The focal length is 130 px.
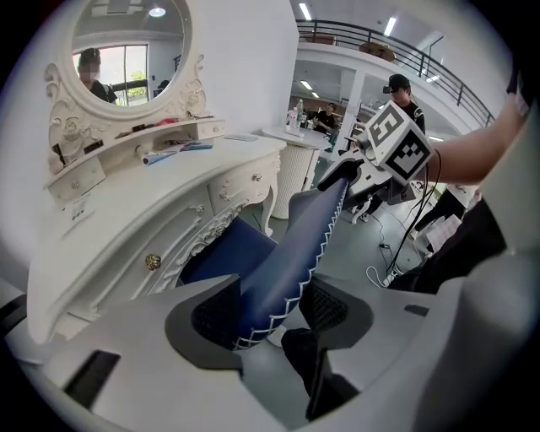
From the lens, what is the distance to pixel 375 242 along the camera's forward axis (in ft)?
3.88

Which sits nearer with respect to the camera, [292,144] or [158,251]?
[158,251]

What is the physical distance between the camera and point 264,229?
100.6cm

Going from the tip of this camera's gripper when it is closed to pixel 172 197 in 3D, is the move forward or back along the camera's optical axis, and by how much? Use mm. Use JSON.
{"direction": "forward", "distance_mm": 91}

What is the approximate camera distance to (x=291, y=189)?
1.02 meters

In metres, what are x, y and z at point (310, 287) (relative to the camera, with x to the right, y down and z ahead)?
(0.028, 0.048, 0.074)

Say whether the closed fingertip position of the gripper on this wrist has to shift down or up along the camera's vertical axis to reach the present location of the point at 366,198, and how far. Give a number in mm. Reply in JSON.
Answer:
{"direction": "up", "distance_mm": 78}

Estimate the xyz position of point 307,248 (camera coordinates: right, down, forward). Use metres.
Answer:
(0.030, 0.026, 0.094)

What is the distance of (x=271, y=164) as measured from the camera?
21.02 inches

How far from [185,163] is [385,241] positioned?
1937 mm

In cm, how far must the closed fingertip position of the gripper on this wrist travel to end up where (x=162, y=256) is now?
25.6

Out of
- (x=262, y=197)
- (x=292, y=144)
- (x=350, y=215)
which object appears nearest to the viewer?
(x=262, y=197)

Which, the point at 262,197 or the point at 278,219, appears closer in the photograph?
the point at 262,197

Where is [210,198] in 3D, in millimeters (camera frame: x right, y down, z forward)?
(-157, -43, 326)

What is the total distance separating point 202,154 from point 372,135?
0.41m

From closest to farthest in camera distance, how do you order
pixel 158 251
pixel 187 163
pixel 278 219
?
pixel 158 251, pixel 187 163, pixel 278 219

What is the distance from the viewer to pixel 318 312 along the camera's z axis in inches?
2.57

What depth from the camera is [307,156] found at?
0.83 metres

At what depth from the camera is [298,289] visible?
0.07 meters

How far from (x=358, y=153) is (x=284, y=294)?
0.24 metres

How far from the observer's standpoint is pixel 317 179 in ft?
6.83

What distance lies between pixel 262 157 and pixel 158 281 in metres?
0.48

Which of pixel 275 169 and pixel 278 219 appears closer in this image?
pixel 275 169

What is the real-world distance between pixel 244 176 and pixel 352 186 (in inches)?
12.81

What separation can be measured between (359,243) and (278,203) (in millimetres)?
949

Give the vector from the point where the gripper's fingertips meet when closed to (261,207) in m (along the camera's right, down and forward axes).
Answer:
(-0.077, -0.123, 1.240)

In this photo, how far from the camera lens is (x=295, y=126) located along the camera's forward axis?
3.734 ft
